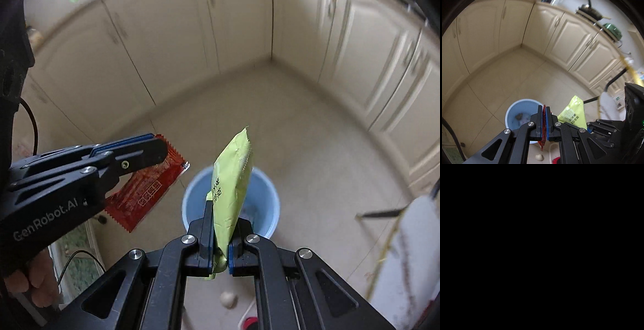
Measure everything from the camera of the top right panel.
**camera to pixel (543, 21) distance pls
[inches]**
About 30.8 in from the camera.

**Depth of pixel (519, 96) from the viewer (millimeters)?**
Its depth is about 735 mm.

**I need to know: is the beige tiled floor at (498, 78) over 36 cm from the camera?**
yes

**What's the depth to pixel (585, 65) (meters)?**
Looks like 0.929 m.

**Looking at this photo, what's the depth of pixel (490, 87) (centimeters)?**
It's 67.5 cm away.

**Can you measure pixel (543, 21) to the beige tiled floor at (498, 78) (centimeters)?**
I'd say 90.1 cm.

